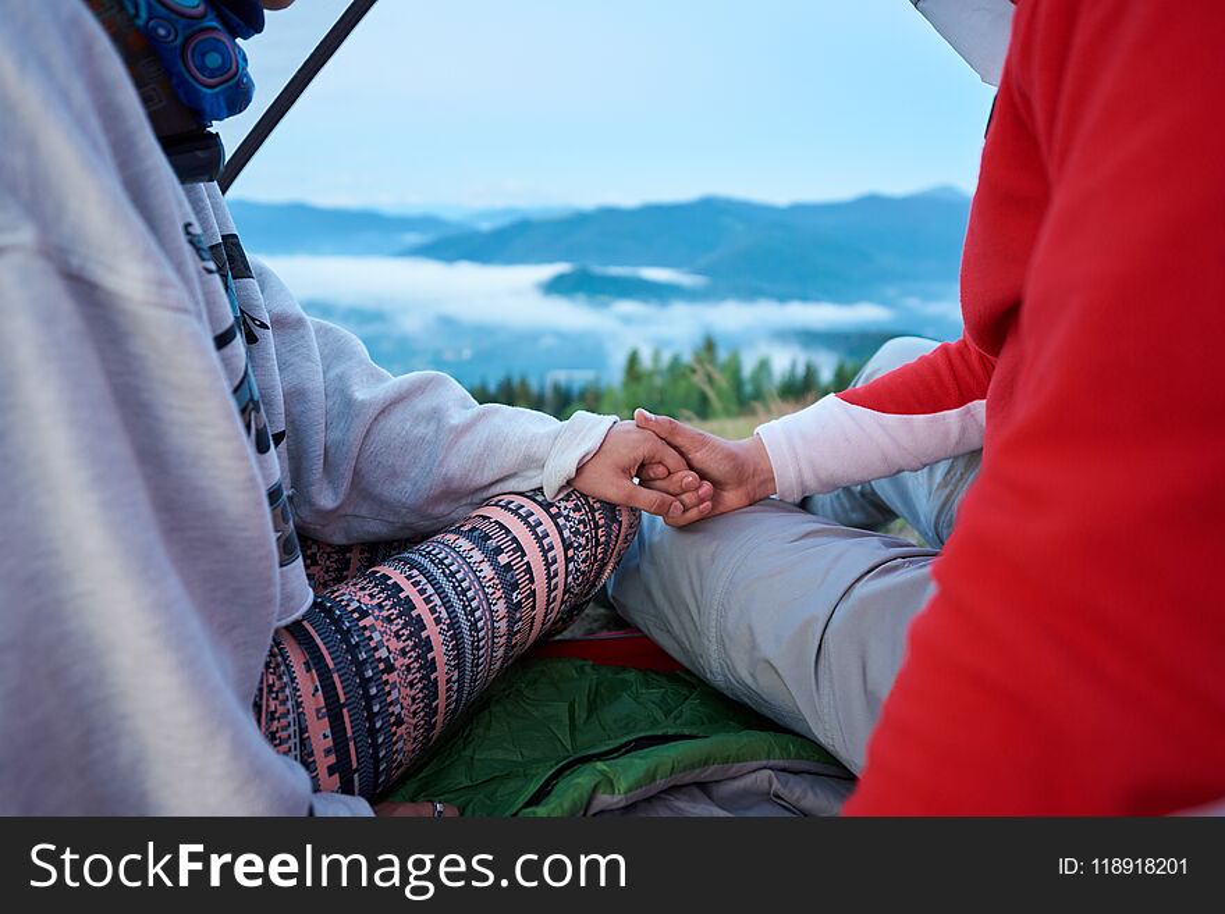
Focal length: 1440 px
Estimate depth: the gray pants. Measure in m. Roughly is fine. approx. 1.5 metres
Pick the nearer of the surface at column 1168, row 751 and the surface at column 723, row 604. the surface at column 1168, row 751
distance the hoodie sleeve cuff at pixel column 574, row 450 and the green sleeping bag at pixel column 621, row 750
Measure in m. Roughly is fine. approx. 0.3 metres
